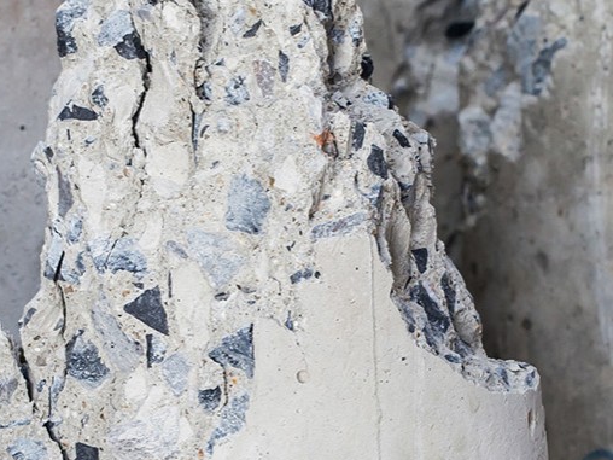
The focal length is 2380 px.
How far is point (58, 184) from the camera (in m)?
0.85
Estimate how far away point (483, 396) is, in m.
0.83
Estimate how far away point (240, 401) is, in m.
0.81
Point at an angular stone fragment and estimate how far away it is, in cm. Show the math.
Pixel: (246, 205)
Opposite edges: (246, 176), (246, 232)
Apparent size = 232 - 176 = 56 px
True size ≈ 1.9 cm
Depth = focal length × true size / apparent size = 2380 × 1.9 / 56 = 80.8 cm
